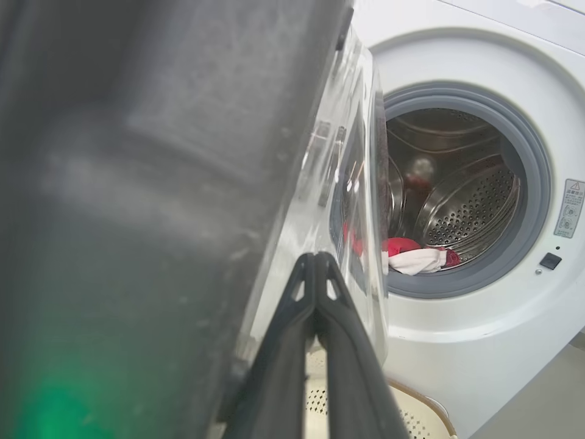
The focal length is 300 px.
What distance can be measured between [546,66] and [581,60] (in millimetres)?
36

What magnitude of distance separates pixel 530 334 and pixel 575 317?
0.066m

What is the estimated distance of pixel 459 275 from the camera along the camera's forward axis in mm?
481

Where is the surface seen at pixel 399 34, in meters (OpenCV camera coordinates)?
(0.128, -0.222, 0.341)

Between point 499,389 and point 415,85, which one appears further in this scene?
point 499,389

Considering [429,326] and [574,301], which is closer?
[574,301]

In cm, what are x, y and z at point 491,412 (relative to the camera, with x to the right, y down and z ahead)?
(35.5, 34.6, 50.5)

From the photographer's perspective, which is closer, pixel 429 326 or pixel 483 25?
pixel 483 25

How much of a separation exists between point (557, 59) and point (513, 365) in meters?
0.455

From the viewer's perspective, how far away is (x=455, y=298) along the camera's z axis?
479 mm

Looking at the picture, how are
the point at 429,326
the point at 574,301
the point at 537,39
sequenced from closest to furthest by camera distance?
the point at 537,39 → the point at 574,301 → the point at 429,326

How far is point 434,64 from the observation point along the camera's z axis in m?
0.357

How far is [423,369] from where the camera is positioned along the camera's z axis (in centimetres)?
52.8

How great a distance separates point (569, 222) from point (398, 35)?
34.1cm

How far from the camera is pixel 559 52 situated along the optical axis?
12.07 inches

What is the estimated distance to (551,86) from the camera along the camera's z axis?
12.78 inches

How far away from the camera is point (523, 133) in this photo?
14.14 inches

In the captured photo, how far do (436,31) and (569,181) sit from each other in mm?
263

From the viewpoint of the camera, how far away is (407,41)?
1.131 ft

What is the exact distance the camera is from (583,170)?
1.142 feet

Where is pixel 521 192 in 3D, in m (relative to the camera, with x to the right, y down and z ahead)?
(0.327, -0.038, 0.400)

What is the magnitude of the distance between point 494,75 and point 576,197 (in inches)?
7.78

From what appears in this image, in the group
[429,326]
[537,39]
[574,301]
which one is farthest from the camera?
[429,326]
